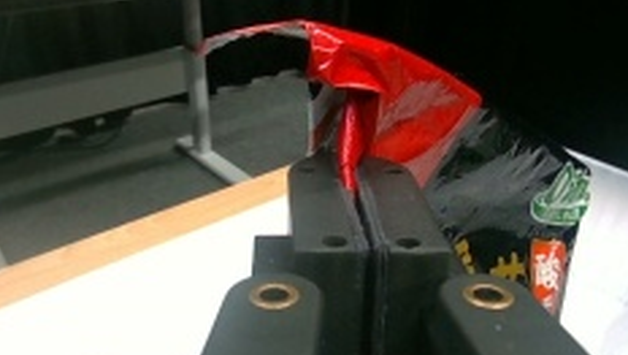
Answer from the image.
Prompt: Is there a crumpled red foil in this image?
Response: yes

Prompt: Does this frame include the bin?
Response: no

